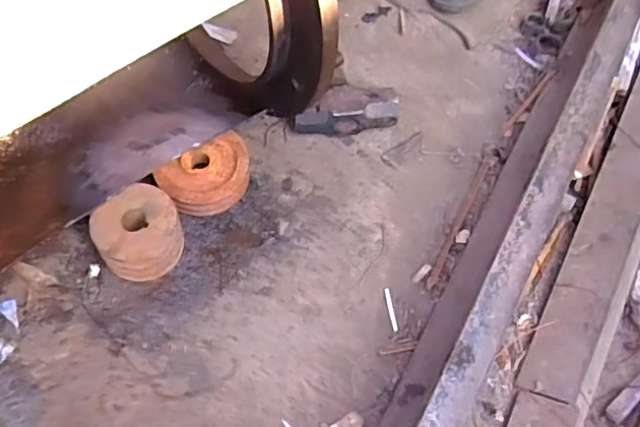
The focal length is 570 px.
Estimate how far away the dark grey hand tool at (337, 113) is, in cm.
74.9
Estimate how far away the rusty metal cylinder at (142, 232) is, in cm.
65.5
